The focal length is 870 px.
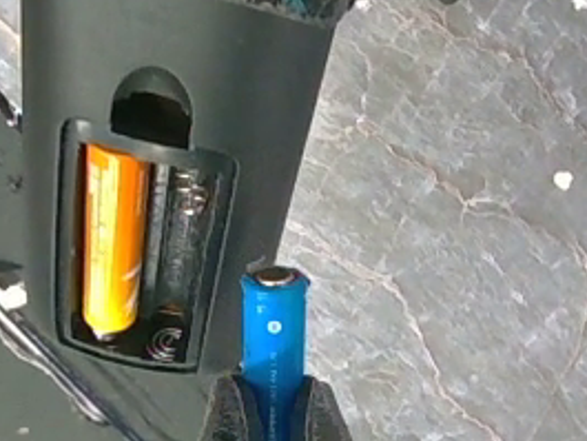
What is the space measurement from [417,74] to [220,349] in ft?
0.563

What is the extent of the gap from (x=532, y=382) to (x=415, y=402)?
50mm

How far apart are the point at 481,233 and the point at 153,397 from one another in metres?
0.155

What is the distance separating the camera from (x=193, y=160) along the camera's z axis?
0.446ft

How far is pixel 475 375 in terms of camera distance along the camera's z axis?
36.1 centimetres

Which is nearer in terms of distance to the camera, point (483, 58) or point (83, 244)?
point (83, 244)

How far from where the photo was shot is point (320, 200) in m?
0.329

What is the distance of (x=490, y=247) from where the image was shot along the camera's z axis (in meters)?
0.334

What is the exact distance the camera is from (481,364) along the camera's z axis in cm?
35.8

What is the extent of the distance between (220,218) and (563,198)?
0.214 metres

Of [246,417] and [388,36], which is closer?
[246,417]

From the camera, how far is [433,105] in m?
0.312

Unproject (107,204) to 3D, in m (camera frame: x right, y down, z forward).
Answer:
(-0.030, -0.002, 0.141)

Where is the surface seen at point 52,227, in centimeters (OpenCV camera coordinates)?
(-4.1, 0.1, 14.6)

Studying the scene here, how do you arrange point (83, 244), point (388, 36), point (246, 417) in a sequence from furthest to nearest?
1. point (388, 36)
2. point (83, 244)
3. point (246, 417)

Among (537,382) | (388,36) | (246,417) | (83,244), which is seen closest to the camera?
(246,417)

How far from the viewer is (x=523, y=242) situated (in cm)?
33.3

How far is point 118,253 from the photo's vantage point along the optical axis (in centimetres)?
14.6

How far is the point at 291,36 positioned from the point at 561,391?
27.7 centimetres

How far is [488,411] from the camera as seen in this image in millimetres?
369

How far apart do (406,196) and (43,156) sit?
20.4 cm

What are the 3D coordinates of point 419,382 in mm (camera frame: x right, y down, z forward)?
(53, 69, 363)
